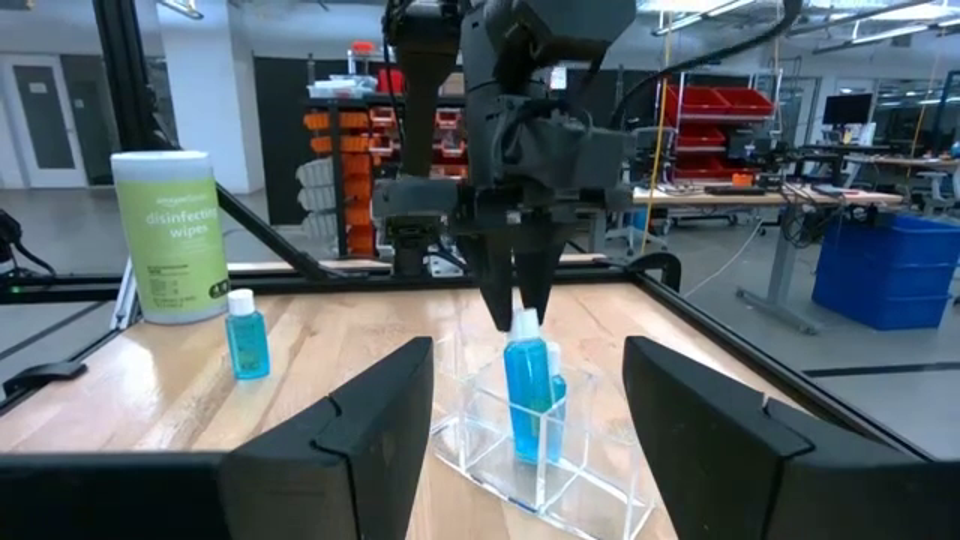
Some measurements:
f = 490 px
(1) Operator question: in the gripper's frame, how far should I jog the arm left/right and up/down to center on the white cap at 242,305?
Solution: left: 24.7 centimeters and down: 14.1 centimeters
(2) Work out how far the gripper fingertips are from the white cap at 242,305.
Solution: 44.1 centimeters
